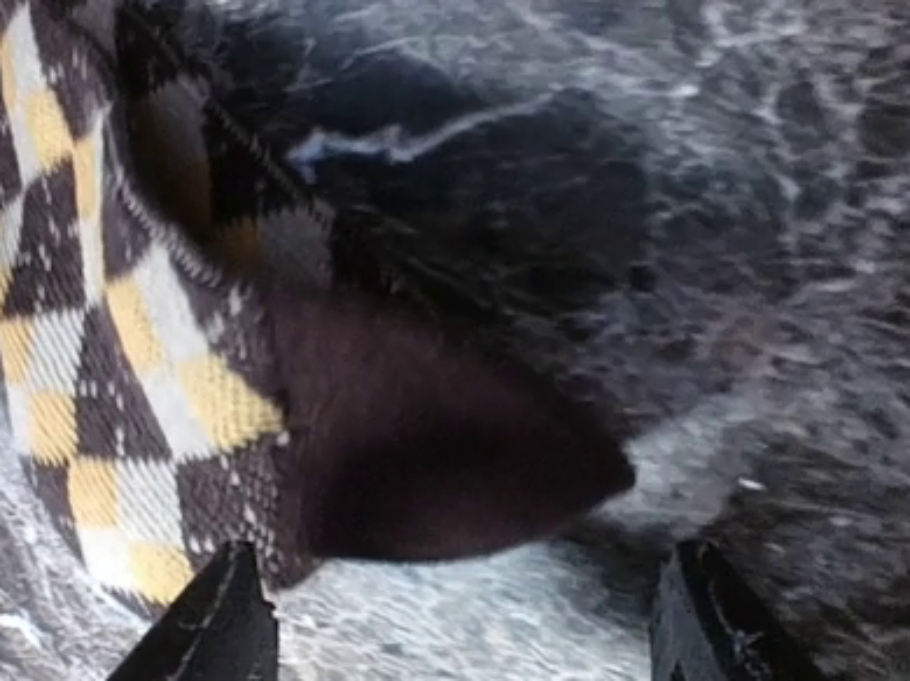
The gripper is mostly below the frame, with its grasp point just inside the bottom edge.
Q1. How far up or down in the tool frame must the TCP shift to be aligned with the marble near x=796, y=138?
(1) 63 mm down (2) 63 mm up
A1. 2

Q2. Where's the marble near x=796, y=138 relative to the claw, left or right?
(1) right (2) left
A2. 1

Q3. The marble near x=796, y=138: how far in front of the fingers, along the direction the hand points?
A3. 15 mm

